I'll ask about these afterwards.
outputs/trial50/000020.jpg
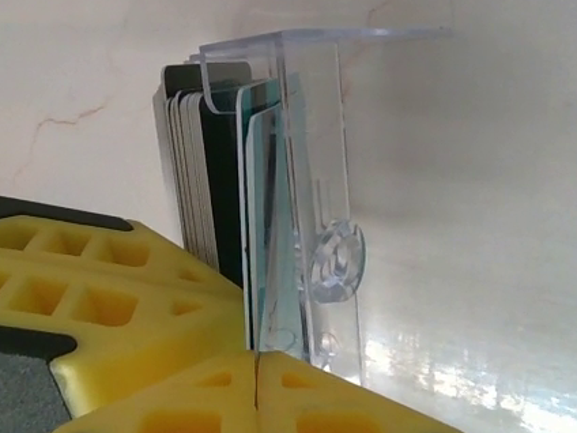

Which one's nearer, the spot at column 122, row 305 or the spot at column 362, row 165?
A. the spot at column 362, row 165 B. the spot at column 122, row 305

B

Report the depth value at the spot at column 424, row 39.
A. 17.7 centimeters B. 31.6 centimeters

A

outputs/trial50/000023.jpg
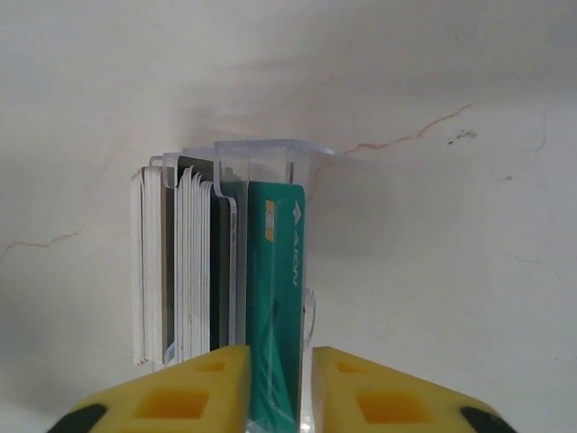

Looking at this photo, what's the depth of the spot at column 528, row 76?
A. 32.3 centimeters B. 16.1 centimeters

B

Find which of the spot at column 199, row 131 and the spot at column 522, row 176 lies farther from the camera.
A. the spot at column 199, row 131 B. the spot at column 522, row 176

A

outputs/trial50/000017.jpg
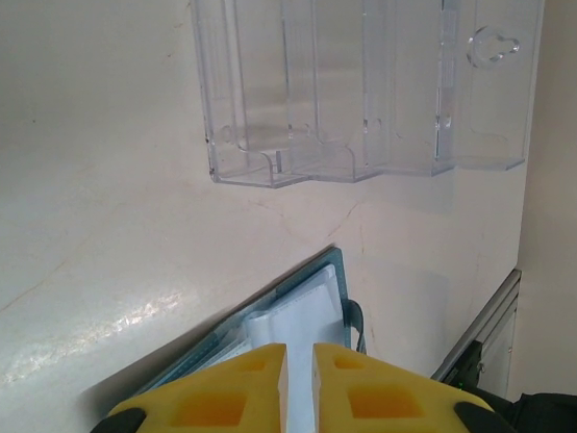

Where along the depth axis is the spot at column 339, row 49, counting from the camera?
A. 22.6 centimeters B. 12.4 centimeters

A

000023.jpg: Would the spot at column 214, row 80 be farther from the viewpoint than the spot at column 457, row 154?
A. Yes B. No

A

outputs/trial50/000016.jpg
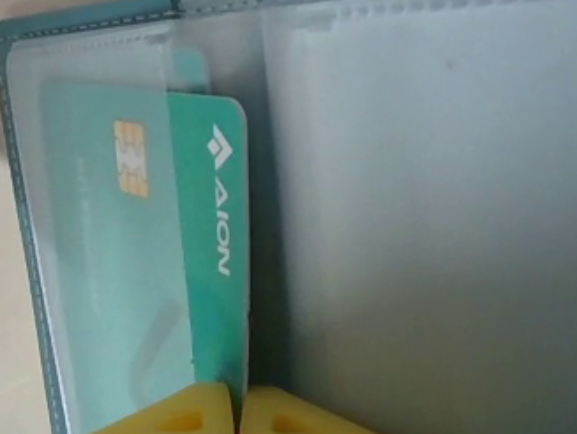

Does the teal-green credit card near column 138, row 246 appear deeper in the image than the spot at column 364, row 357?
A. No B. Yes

B

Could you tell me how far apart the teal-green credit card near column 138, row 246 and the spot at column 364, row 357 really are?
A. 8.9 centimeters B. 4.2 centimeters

B

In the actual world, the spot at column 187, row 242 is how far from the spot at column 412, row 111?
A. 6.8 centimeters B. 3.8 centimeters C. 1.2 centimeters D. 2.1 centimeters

B

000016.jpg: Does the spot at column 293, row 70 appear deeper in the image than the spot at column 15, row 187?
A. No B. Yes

A

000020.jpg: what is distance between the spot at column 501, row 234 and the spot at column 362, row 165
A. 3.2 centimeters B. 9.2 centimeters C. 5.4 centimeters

C

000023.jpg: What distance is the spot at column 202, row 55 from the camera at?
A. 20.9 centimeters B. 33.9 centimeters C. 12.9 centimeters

A

